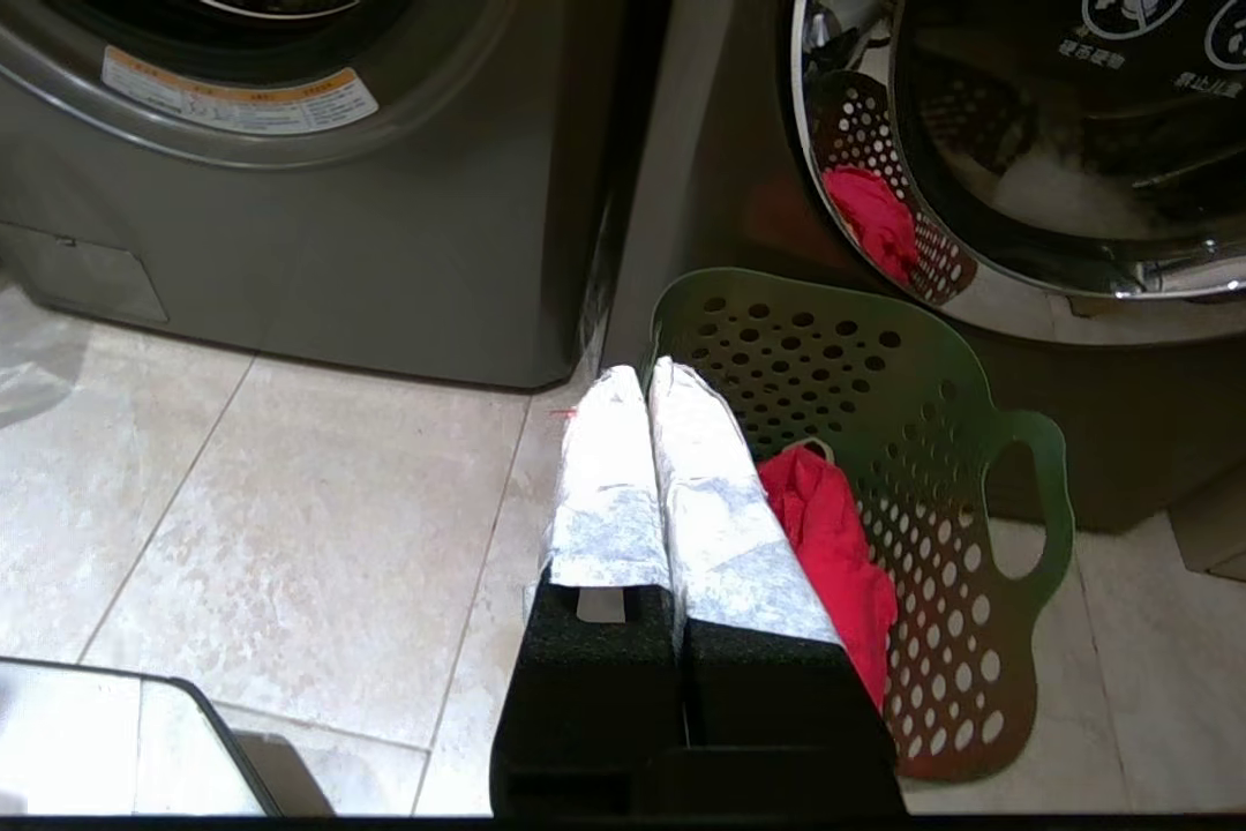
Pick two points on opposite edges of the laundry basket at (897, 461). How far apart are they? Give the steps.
Physical span ~ 35.1 cm
Endpoints: (793, 281), (1036, 699)
Span in pixels = sqrt((1036 - 793)**2 + (699 - 281)**2) = 484 px
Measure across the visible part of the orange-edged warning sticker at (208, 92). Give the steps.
Physical span ~ 24.3 cm
Endpoints: (105, 83), (377, 107)
Span in pixels = sqrt((377 - 105)**2 + (107 - 83)**2) = 273 px
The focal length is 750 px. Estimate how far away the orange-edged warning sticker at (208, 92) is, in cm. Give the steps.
Depth = focal length * physical span / span in pixels = 750 * 24.3 / 273 = 66.8 cm
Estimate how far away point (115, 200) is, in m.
0.714
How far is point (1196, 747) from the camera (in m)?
0.749
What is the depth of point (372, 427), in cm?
85.7
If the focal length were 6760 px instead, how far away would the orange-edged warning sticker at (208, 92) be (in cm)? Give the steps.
Depth = focal length * physical span / span in pixels = 6760 * 24.3 / 273 = 601.7 cm
